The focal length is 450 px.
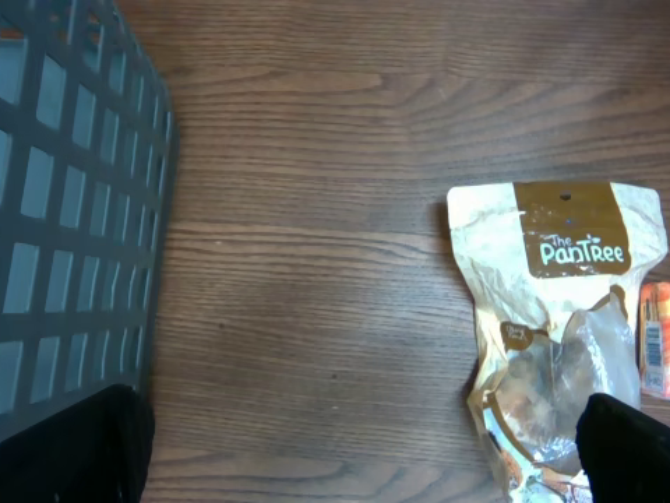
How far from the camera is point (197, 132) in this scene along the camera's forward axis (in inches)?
13.86

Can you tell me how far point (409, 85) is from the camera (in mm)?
343

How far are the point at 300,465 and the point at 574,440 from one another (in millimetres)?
179

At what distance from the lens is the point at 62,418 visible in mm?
78

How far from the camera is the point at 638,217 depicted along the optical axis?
282 millimetres

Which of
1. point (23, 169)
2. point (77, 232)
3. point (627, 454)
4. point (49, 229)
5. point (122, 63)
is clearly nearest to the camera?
point (627, 454)

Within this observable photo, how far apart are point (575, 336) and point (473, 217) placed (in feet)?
0.316

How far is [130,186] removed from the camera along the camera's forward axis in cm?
26.3

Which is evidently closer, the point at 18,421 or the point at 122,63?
the point at 18,421

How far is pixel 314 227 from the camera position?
13.20 inches

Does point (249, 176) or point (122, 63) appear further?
point (249, 176)

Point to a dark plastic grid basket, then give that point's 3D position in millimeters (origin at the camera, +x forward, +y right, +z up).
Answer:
[38,210], at (183, -116, 16)

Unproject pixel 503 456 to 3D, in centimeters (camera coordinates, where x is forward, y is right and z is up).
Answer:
(26.5, 10.1, -12.3)

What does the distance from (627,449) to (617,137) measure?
0.319m

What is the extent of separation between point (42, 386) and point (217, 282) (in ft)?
0.486

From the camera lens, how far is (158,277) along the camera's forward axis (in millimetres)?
333

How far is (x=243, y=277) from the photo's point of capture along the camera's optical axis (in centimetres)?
33.5

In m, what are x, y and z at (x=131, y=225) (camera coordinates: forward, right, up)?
(0.273, -0.119, 0.015)
